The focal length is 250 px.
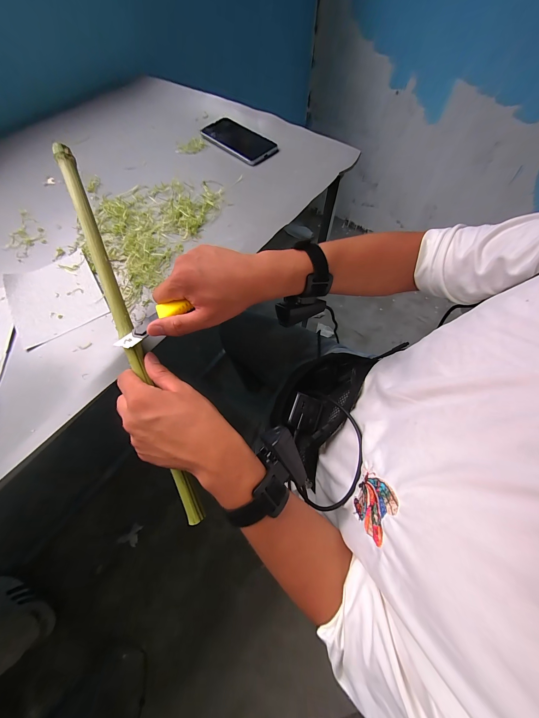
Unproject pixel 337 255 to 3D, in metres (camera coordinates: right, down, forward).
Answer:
(0.085, -0.129, 0.315)

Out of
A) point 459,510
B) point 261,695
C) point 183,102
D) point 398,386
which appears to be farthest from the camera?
point 261,695

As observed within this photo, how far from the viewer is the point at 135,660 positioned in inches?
28.00

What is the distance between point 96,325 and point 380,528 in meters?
0.379

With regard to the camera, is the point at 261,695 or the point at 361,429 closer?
the point at 361,429

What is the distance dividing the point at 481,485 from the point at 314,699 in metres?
0.982

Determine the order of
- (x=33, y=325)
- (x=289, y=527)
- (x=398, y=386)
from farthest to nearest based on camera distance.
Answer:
(x=33, y=325), (x=398, y=386), (x=289, y=527)

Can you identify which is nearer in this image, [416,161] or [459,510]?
[459,510]

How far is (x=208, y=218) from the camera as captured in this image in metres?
0.411

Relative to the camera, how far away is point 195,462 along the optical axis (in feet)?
0.777

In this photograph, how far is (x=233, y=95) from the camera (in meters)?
1.340

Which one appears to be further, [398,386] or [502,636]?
[398,386]

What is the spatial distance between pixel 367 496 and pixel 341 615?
11.3cm

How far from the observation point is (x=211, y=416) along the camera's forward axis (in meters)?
0.252

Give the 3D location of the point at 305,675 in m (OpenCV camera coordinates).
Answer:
(0.100, 0.883, 0.711)

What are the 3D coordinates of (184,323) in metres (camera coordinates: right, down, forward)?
(-0.092, -0.039, 0.278)

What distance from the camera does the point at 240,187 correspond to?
1.484 feet

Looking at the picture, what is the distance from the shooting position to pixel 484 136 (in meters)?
0.927

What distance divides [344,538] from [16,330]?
0.473 meters

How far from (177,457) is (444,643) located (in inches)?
8.64

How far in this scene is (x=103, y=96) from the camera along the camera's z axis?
0.584 metres

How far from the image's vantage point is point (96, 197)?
1.455 feet

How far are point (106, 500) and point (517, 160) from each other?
1.936 metres
